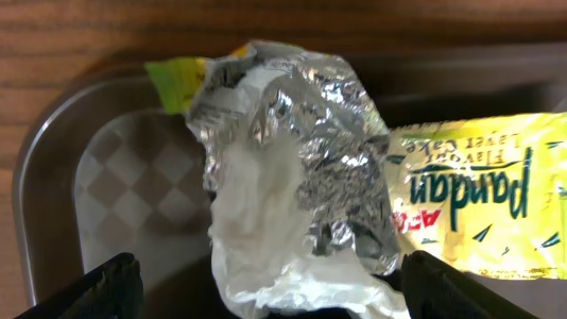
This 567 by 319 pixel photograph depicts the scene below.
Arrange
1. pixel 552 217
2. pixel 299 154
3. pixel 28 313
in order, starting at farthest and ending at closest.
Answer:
pixel 552 217 > pixel 299 154 > pixel 28 313

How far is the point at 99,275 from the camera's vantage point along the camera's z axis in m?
0.077

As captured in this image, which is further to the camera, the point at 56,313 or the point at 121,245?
the point at 121,245

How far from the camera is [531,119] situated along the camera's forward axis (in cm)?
12.0

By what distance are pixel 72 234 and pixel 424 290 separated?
124 mm

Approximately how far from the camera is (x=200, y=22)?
125 mm

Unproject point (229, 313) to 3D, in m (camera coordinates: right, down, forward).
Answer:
(-0.022, 0.062, 0.140)

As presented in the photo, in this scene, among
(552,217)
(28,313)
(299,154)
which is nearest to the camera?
(28,313)

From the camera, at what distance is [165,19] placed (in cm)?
12.4

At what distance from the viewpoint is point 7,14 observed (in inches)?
4.75

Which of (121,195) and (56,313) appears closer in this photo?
(56,313)

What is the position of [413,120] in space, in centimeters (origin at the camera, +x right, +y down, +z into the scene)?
(4.9, -1.5, 13.1)

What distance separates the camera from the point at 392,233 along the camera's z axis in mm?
107

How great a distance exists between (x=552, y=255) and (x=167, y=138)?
141 millimetres

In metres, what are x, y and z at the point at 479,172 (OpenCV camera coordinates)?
(0.068, 0.004, 0.122)

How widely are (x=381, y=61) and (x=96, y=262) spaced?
134 mm

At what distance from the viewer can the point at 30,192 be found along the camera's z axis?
11.6 cm

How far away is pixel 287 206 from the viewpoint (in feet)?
0.301

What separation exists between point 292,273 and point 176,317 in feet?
0.235

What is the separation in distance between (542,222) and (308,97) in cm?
9.7

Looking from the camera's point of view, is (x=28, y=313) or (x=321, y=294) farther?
(x=321, y=294)

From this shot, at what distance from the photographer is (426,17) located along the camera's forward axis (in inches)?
5.08

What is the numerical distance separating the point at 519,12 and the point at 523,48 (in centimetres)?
2.0
